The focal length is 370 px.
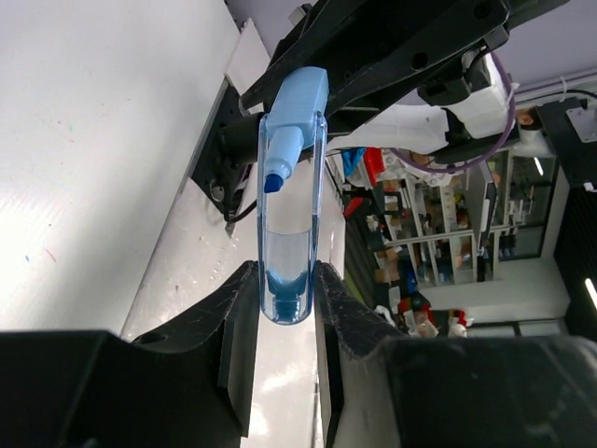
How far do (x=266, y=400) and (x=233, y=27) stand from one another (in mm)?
576

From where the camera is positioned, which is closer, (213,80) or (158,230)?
(158,230)

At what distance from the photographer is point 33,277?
0.240m

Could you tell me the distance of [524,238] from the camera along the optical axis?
5.208 metres

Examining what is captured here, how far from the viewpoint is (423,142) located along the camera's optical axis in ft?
1.649

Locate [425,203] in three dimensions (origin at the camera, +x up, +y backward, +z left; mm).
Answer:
(365, -5084, -1739)

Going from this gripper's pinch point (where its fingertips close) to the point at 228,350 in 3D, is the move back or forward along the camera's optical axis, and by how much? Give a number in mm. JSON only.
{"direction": "back", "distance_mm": 67}

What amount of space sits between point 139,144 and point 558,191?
216.16 inches

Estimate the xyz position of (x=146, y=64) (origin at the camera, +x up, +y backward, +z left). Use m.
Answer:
(0.171, -0.378, 0.161)

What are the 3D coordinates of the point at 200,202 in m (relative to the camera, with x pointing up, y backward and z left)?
(0.032, -0.427, 0.118)

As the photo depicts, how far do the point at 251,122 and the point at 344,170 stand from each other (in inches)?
30.00

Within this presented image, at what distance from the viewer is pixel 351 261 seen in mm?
4540

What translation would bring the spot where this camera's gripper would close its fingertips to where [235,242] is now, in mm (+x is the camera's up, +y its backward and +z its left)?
(-1, -346, 83)

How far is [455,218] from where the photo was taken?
523.1 cm

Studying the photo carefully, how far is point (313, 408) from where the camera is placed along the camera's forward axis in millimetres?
673

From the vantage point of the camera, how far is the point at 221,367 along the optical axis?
0.077 meters

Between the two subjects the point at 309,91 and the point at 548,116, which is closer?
the point at 309,91

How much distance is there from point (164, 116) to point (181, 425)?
38.8 cm

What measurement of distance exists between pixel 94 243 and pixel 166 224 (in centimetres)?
8.8

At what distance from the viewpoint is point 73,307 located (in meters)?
0.263

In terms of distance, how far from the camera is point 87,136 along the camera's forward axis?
0.297m

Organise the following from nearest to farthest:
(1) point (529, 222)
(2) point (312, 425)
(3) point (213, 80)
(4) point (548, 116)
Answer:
1. (3) point (213, 80)
2. (2) point (312, 425)
3. (4) point (548, 116)
4. (1) point (529, 222)

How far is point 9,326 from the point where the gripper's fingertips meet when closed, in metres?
0.194

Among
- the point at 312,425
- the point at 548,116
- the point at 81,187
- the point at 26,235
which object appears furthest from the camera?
the point at 548,116

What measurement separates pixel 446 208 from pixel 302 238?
5.361m

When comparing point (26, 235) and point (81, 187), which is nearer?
point (26, 235)

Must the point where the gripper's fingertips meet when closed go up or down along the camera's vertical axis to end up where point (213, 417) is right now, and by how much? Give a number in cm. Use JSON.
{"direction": "down", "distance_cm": 2.1}
